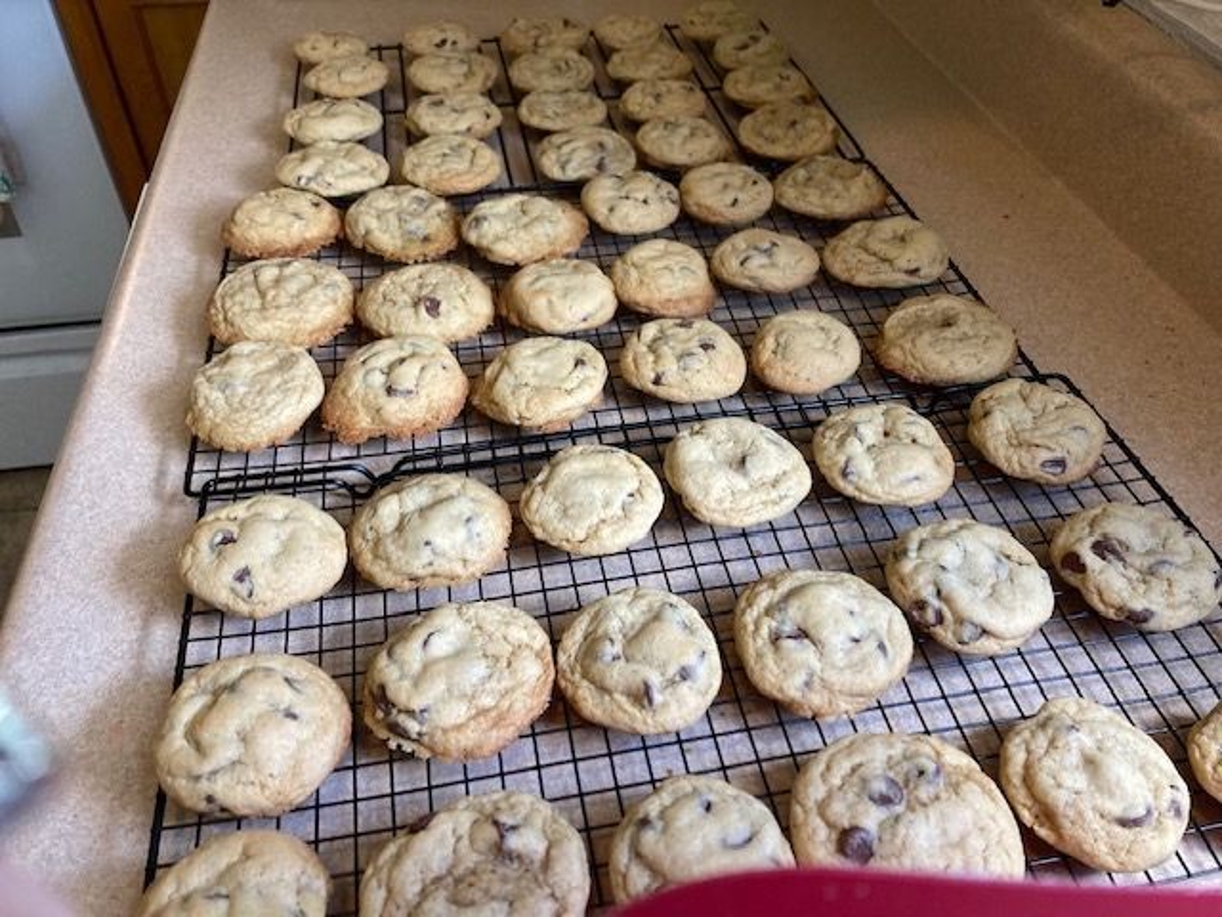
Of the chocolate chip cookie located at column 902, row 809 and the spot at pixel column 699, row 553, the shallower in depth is the chocolate chip cookie located at column 902, row 809.
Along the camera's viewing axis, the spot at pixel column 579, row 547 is 21.2 inches out.
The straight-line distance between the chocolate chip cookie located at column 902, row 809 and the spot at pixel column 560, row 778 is 4.5 inches.
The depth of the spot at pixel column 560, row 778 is 18.9 inches.
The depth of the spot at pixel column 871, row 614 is 20.1 inches.
